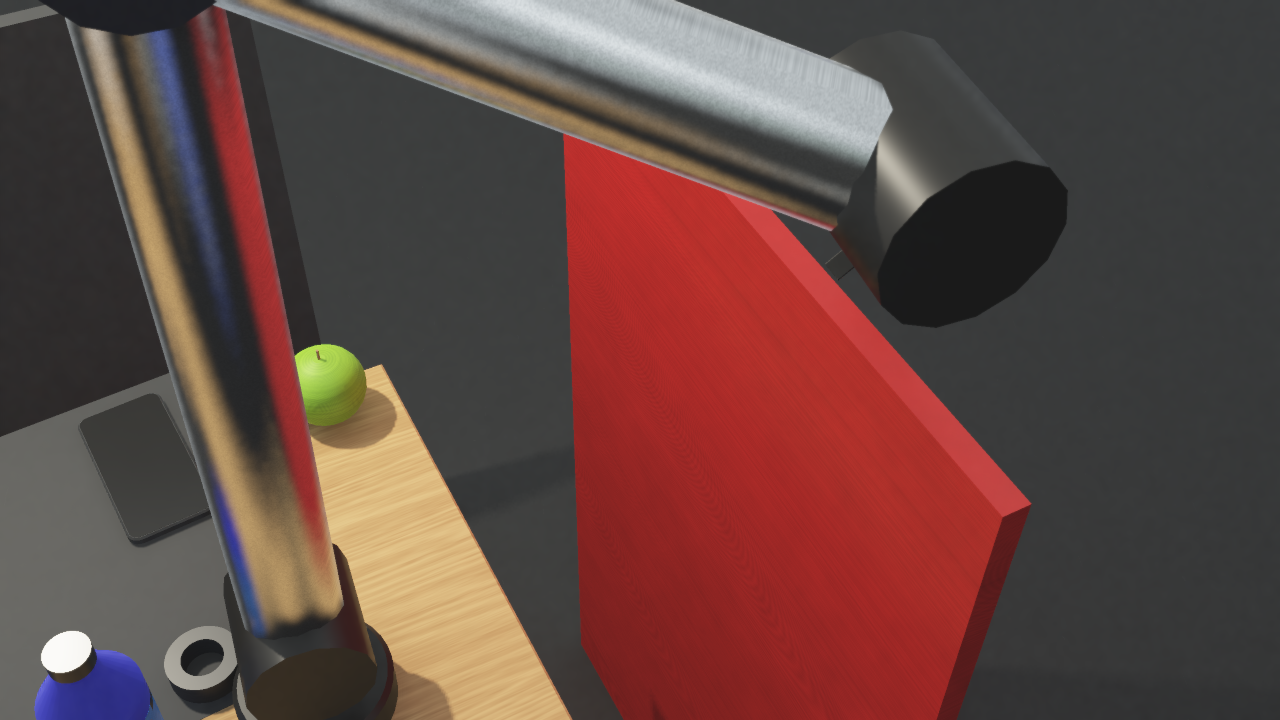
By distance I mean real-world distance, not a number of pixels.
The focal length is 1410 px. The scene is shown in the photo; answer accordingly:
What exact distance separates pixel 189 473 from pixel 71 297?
419mm

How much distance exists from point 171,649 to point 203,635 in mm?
25

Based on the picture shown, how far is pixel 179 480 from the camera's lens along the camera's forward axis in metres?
1.184

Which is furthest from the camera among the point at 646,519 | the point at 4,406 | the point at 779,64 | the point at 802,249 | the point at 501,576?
the point at 501,576

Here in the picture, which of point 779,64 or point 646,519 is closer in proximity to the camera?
point 779,64

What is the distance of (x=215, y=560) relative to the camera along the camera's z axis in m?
1.138

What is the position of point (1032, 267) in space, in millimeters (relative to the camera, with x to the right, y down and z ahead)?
(169, -40, 607)

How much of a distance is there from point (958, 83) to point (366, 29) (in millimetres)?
247

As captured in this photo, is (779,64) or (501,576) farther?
(501,576)

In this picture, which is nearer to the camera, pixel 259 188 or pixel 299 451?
pixel 259 188

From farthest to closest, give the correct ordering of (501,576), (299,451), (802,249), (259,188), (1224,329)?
1. (1224,329)
2. (501,576)
3. (802,249)
4. (299,451)
5. (259,188)

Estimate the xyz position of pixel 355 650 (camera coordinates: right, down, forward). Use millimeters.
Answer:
(-190, 194, 939)

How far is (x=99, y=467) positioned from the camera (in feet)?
3.912

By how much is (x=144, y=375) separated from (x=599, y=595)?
584 millimetres

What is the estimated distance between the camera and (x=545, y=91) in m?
0.575

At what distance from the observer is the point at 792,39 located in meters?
2.776

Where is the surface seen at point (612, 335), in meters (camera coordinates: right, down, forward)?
(-0.025, -0.022, 1.287)

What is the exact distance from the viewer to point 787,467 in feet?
3.363

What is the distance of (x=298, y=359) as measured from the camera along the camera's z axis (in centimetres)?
120.8

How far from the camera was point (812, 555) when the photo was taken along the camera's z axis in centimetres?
103.7

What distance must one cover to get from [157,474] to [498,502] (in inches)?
32.40

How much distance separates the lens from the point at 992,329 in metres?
2.225

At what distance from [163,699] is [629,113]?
0.689m
